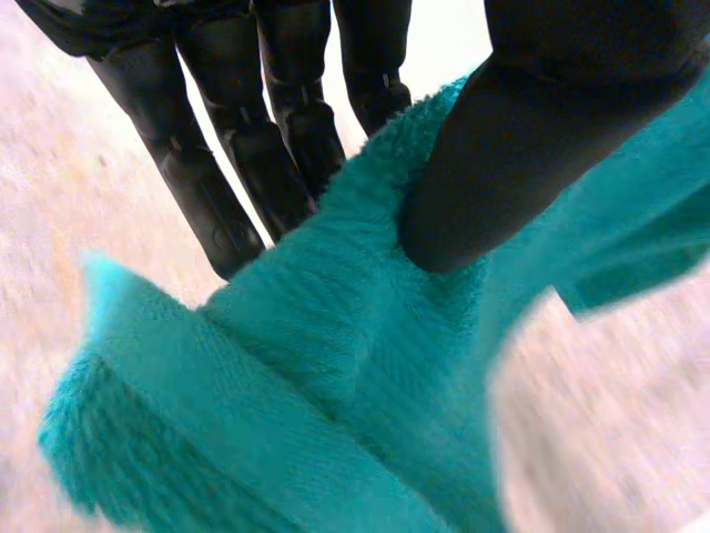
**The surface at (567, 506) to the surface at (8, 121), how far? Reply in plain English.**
The Euclidean distance from the surface at (567, 506) to the surface at (8, 121) measures 895 mm.

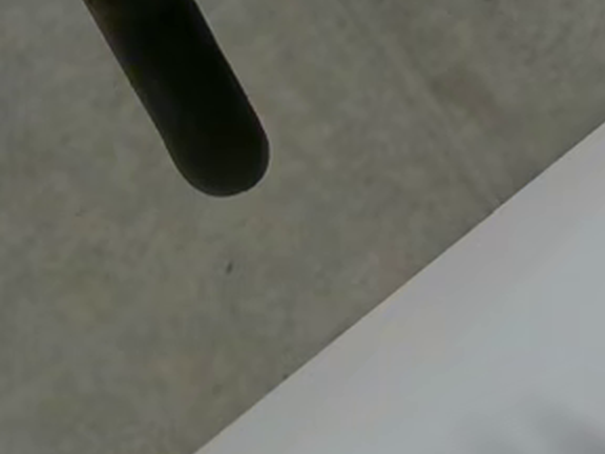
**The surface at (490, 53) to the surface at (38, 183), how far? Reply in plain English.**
The Euclidean distance from the surface at (490, 53) to the surface at (38, 183) measures 372 mm.

